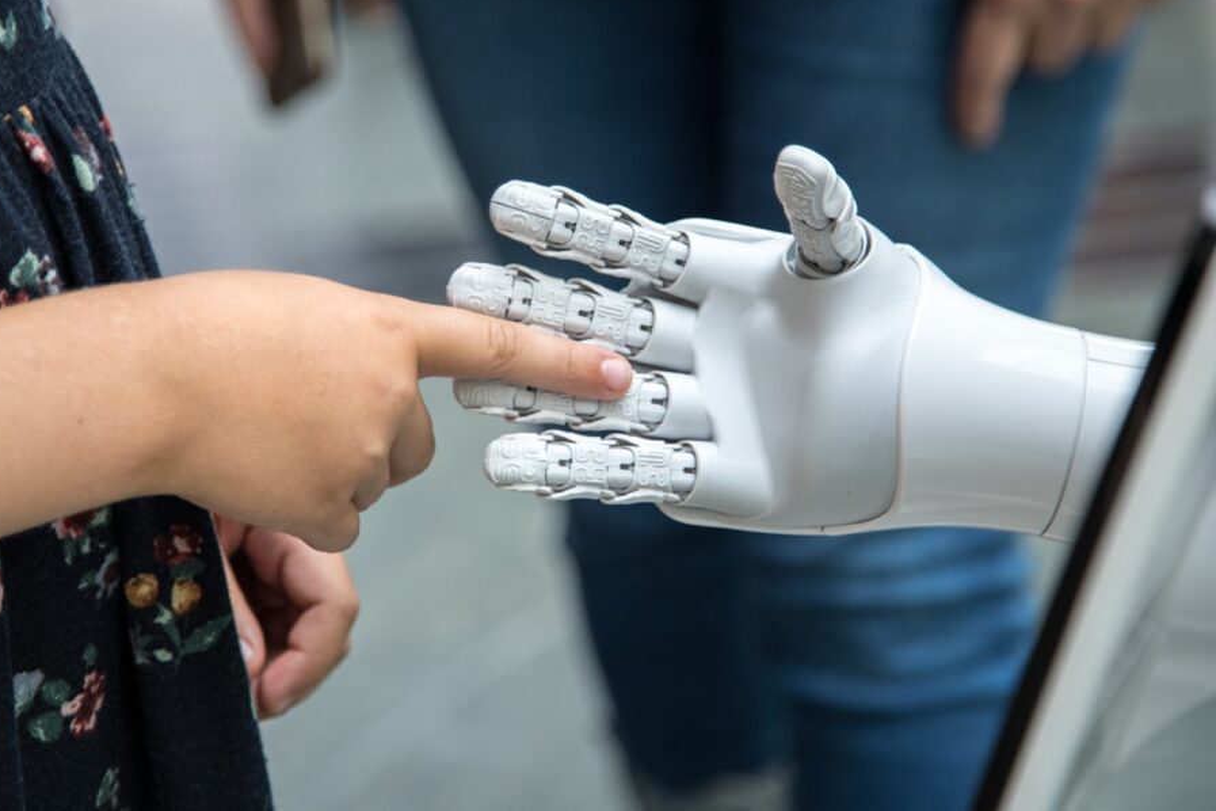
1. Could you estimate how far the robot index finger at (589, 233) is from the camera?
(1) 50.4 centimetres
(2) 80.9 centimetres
2
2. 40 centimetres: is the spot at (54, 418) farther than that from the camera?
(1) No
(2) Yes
2
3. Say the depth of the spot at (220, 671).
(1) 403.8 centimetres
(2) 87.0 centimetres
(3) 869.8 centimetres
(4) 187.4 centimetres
2
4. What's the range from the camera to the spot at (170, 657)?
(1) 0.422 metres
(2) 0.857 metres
2
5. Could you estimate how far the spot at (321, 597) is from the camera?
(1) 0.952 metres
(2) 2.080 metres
1
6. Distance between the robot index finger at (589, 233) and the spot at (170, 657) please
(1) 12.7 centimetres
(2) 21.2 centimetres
2
